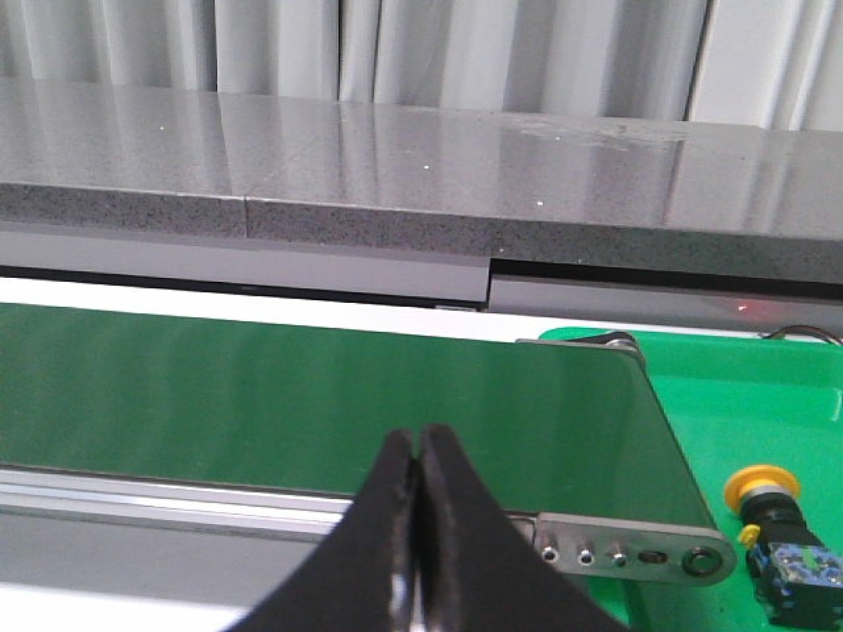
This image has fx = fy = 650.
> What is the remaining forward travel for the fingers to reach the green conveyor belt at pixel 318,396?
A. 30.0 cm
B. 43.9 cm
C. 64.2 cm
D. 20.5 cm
D
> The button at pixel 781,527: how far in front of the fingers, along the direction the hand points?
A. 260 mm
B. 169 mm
B
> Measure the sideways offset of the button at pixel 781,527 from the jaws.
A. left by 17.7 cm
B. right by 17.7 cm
B
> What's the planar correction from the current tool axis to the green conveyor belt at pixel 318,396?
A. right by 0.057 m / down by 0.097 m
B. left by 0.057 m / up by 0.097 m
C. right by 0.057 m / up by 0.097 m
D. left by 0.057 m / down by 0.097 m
D
